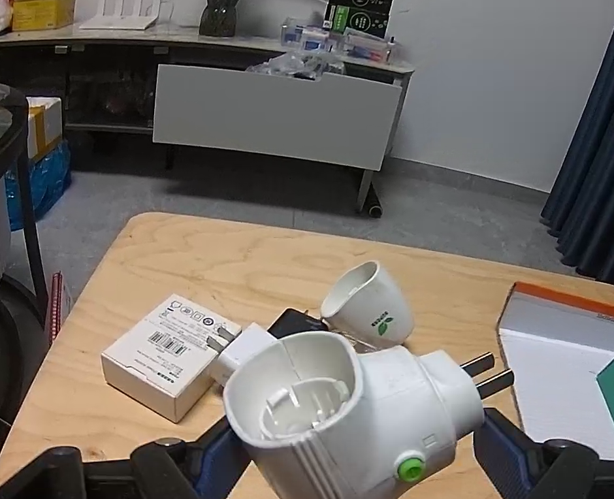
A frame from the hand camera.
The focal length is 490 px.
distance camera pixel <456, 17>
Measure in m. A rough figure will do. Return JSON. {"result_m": 1.4}
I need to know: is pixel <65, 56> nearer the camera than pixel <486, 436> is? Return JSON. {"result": false}
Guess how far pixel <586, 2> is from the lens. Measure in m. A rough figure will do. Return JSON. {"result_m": 1.3}
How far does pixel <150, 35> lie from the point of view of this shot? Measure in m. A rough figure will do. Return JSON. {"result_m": 1.2}
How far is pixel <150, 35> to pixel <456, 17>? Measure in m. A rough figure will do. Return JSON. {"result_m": 1.0}
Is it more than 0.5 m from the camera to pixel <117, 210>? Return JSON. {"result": true}
